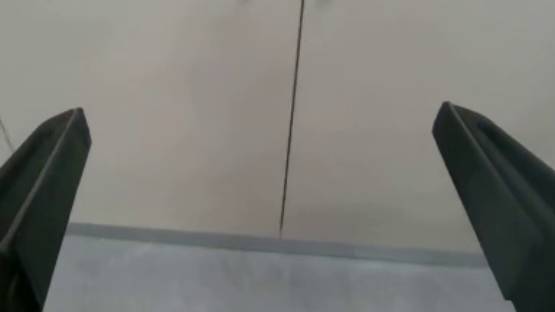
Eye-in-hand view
How far away does pixel (113, 146) sit from the point where this was shot?
A: 1167 millimetres B: 622 millimetres C: 331 millimetres D: 176 millimetres
B: 622 millimetres

How far from the camera would you say pixel (156, 210) is?
A: 1114 millimetres B: 457 millimetres C: 714 millimetres
C: 714 millimetres

How far is pixel (353, 96) from me, looking through this camera?
A: 1167 millimetres B: 270 millimetres C: 561 millimetres
C: 561 millimetres

Pixel (35, 119) closer than 1000 millimetres to the lens?
A: Yes B: No
A: Yes

Pixel (343, 231): more than 2000 millimetres from the lens or not?
A: No B: Yes
A: No

How far from the camera would you say pixel (335, 171) is?
A: 324 millimetres B: 648 millimetres
B: 648 millimetres

How far is pixel (193, 181) from where the picture was taken?
A: 1055 millimetres B: 421 millimetres C: 667 millimetres
C: 667 millimetres

